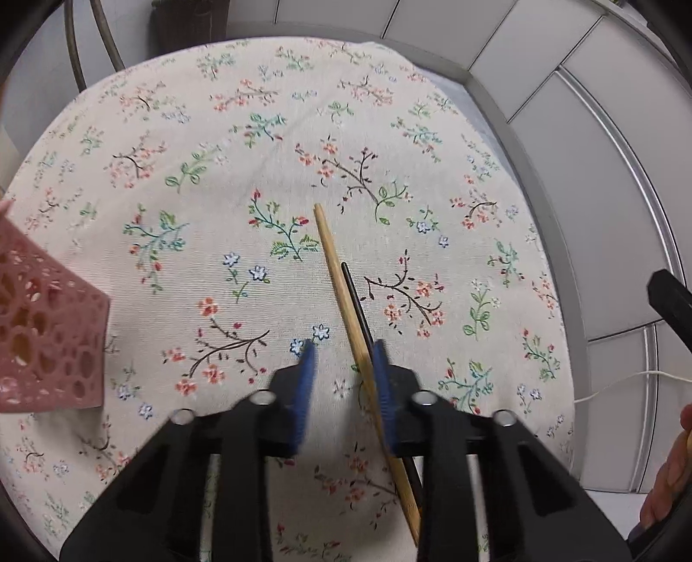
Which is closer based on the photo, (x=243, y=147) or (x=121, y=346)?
(x=121, y=346)

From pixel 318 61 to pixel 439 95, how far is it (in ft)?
0.491

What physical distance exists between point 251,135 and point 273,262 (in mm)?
100

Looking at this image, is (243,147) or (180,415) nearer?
(180,415)

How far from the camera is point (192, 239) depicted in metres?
0.137

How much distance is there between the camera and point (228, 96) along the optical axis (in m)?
0.168

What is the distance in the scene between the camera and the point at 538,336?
174 millimetres

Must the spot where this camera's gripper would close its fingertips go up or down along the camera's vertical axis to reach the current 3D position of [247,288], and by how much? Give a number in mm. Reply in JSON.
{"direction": "up", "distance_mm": 32}

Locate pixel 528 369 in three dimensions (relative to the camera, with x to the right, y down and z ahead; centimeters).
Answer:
(14.2, 6.8, 16.5)

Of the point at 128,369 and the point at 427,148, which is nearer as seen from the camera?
the point at 128,369

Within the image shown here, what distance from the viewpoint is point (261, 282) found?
14.2 cm

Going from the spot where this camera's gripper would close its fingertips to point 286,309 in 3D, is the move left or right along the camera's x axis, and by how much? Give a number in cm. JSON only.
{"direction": "left", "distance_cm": 3.2}

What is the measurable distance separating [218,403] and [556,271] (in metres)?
0.817

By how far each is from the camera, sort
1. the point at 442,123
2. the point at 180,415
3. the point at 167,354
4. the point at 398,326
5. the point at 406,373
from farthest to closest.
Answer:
the point at 442,123 > the point at 398,326 > the point at 167,354 > the point at 406,373 > the point at 180,415

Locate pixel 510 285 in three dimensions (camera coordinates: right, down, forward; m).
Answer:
(0.131, 0.002, 0.185)

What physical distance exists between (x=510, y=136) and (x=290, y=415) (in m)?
1.004

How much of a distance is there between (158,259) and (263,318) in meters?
0.074

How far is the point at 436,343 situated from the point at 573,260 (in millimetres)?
666

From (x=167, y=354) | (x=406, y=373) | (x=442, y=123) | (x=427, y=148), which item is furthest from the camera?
(x=442, y=123)

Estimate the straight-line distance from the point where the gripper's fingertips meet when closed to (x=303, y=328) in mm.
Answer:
26

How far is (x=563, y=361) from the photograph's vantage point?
16.9 centimetres

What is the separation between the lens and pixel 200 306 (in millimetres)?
129

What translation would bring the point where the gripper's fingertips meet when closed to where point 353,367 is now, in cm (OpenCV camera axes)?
(0.4, 1.1, 0.8)

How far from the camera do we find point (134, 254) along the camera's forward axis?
12.4 centimetres

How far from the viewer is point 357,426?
12.9 cm

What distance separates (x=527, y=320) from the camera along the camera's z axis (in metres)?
0.178

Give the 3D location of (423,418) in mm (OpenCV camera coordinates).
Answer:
(24, 42, 72)
